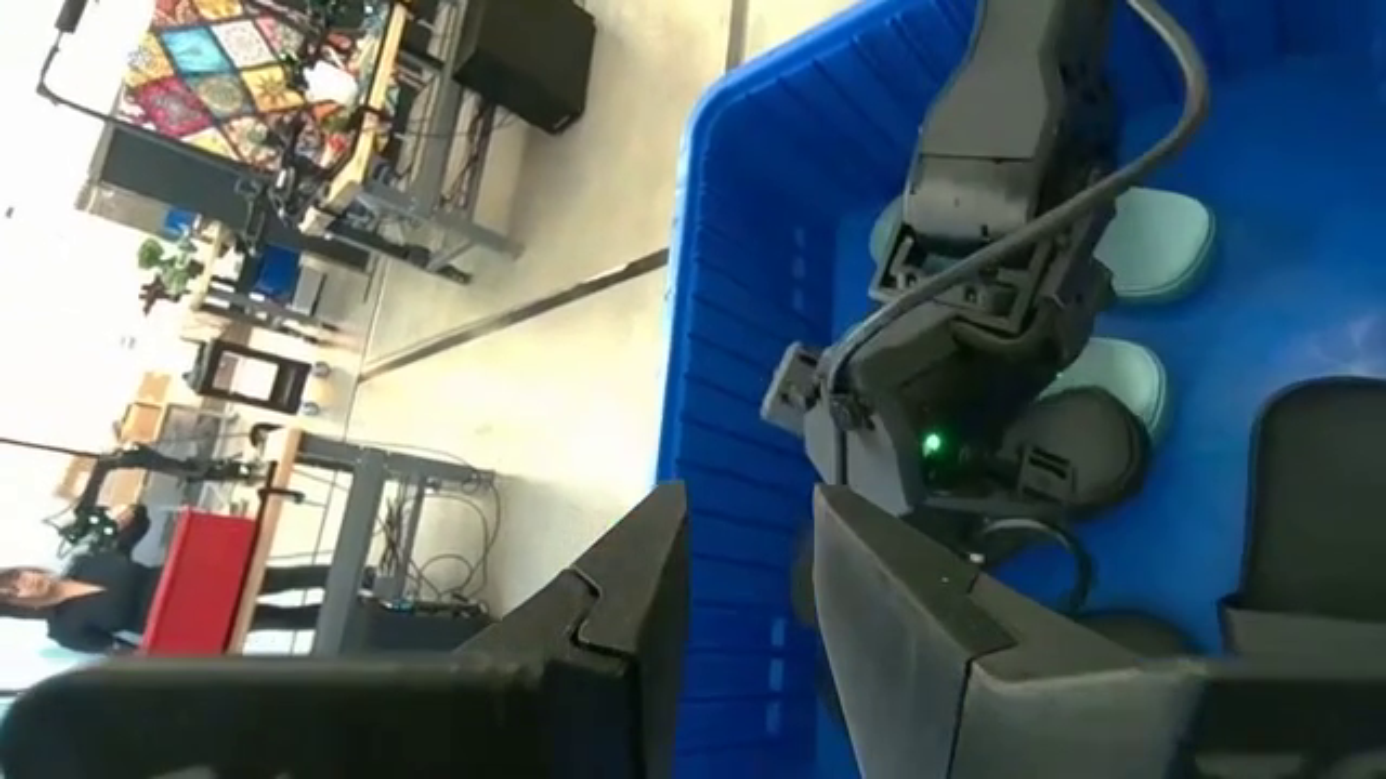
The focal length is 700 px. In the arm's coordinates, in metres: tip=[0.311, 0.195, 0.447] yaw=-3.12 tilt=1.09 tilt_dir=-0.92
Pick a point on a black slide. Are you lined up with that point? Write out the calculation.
Black slide: pixel (1306, 606)
Spot straight below the gripper: (1339, 664)
Gap right in the picture ≈ -0.002 m
Gap up in the picture ≈ 0.029 m
Picture right, in the arm's axes = (cos(yaw), sin(yaw)) = (cos(-3.12), sin(-3.12)) = (-1.000, -0.022)
Picture up, in the arm's axes = (-sin(yaw), cos(yaw)) = (0.022, -1.000)
Move = gap right × picture right + gap up × picture up = -0.002 × (-1.000, -0.022) + 0.029 × (0.022, -1.000) = (0.003, -0.029) m
Target = tip + move = (0.311, 0.195) + (0.003, -0.029) = (0.314, 0.166) m
Length of the move = √(0.003² + (-0.029)²) = 0.029 m
Lined up (within 0.02 m)? 0.029 ≥ 0.02, so no
